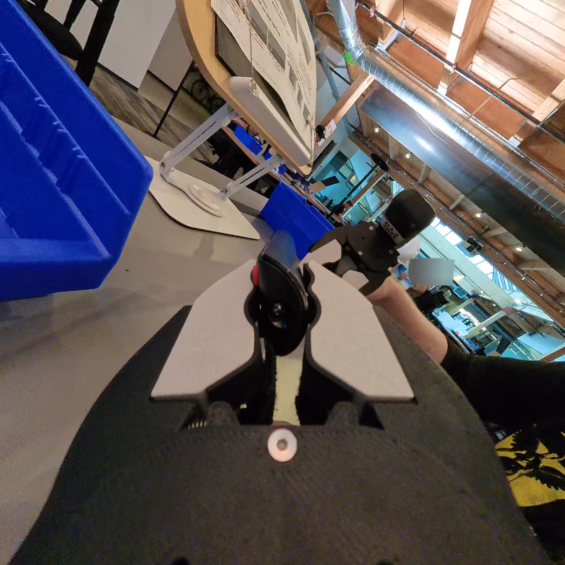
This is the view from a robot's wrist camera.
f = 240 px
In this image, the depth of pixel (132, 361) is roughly 3 in.
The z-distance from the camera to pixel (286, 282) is 4 in.
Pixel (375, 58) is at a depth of 140 in.
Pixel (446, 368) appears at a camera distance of 16 in.
